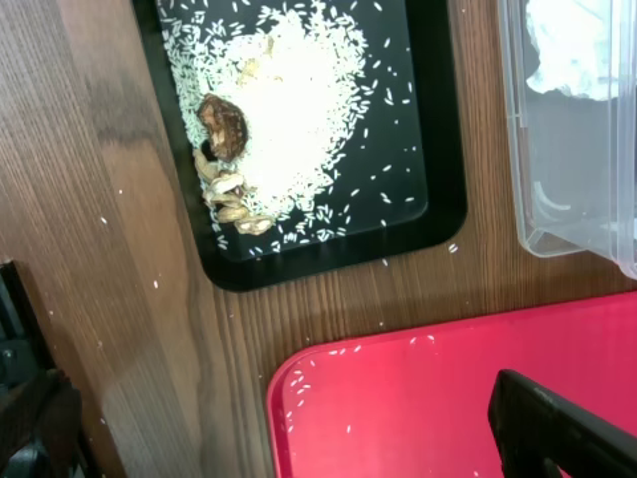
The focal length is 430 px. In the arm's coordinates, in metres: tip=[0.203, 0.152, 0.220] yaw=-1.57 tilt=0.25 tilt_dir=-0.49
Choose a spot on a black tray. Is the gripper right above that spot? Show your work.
Black tray: pixel (424, 223)
Where the gripper would land: (246, 212)
Gap right in the picture ≈ 0.139 m
Gap up in the picture ≈ -0.010 m
Picture right, in the arm's axes = (cos(yaw), sin(yaw)) = (cos(-1.57), sin(-1.57)) = (0.001, -1.000)
Picture up, in the arm's axes = (-sin(yaw), cos(yaw)) = (1.000, 0.001)
Move = gap right × picture right + gap up × picture up = 0.139 × (0.001, -1.000) + (-0.010) × (1.000, 0.001) = (-0.010, -0.139) m
New position = tip + move = (0.203, 0.152) + (-0.010, -0.139) = (0.193, 0.013) m
Distance to move = √((-0.010)² + (-0.139)²) = 0.139 m
Lined up (within 0.02 m)? 0.139 ≥ 0.02, so no
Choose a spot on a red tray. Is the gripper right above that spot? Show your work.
Red tray: pixel (380, 397)
Where the gripper would land: (246, 212)
Gap right in the picture ≈ 0.116 m
Gap up in the picture ≈ -0.168 m
Picture right, in the arm's axes = (cos(yaw), sin(yaw)) = (cos(-1.57), sin(-1.57)) = (0.001, -1.000)
Picture up, in the arm's axes = (-sin(yaw), cos(yaw)) = (1.000, 0.001)
Move = gap right × picture right + gap up × picture up = 0.116 × (0.001, -1.000) + (-0.168) × (1.000, 0.001) = (-0.168, -0.116) m
New position = tip + move = (0.203, 0.152) + (-0.168, -0.116) = (0.035, 0.036) m
Distance to move = √((-0.168)² + (-0.116)²) = 0.204 m
Lined up (within 0.02 m)? 0.204 ≥ 0.02, so no
